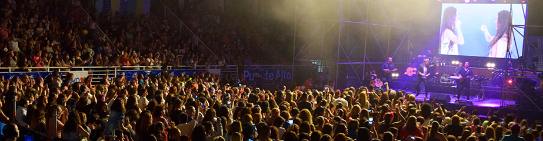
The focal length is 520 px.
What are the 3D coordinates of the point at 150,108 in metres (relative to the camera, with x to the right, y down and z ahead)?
(-1.70, 0.54, 7.26)

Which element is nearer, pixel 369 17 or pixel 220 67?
pixel 220 67

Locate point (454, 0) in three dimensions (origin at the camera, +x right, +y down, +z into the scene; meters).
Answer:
(8.50, -3.26, 23.85)

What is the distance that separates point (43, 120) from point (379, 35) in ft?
67.3

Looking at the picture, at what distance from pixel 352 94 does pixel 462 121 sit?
306cm

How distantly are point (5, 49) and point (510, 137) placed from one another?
38.8 ft

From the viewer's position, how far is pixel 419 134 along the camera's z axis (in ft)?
22.9

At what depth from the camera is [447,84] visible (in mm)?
19640

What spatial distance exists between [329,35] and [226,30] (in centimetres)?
460

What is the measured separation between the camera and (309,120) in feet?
23.2

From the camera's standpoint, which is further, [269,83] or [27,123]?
[269,83]

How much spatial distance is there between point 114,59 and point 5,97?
6.89 m

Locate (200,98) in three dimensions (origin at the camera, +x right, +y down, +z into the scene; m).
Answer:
(-1.17, 0.47, 8.47)

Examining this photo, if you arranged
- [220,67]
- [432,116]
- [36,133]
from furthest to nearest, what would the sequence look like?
[220,67] > [432,116] > [36,133]

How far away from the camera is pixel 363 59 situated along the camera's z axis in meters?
21.9

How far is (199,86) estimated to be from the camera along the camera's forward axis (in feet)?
39.3

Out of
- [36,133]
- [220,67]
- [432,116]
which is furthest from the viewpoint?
[220,67]

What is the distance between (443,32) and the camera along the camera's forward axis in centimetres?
2434

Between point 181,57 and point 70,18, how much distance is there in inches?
149

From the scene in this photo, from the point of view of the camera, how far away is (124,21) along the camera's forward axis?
61.2ft

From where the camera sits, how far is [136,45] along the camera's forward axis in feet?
57.5

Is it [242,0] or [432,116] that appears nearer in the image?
[432,116]

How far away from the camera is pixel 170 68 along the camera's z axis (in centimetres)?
1630
